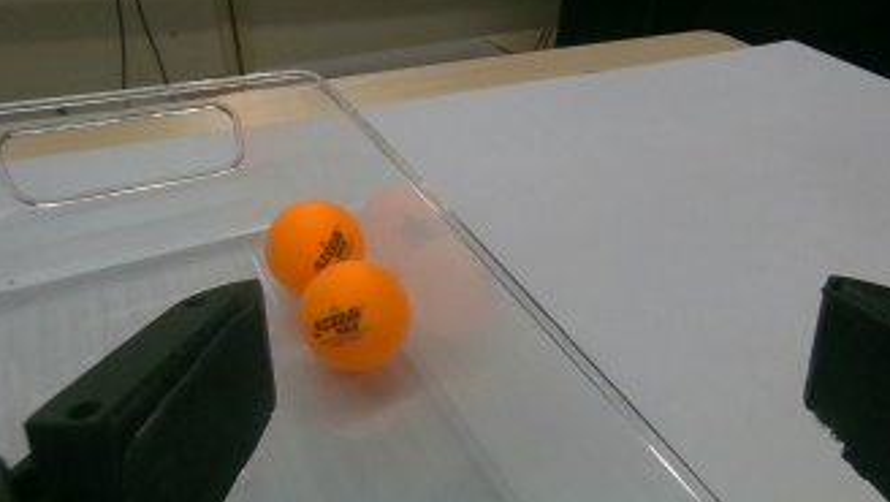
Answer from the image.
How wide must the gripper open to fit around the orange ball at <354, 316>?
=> 0.038m
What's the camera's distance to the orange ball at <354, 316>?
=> 0.204m
